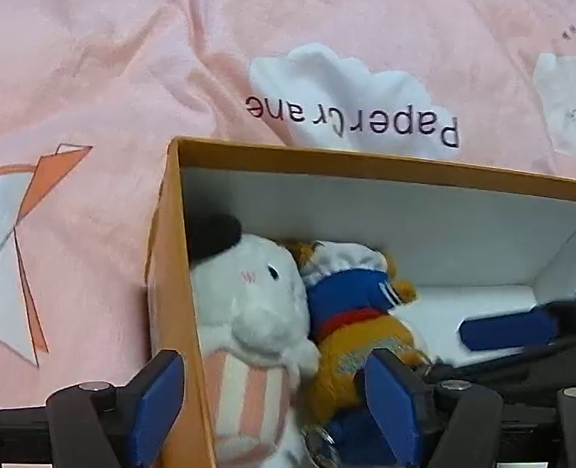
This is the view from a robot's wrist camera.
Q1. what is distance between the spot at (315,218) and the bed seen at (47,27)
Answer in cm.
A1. roughly 24.0 cm

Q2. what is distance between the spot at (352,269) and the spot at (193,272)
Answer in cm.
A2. roughly 9.0 cm

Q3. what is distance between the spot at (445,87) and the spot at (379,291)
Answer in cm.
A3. roughly 20.1 cm

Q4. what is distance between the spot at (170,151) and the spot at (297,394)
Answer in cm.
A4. roughly 13.8 cm

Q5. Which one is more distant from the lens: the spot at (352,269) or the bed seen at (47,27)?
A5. It's the bed seen at (47,27).

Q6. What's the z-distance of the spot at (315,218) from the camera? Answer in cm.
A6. Around 30.2 cm.

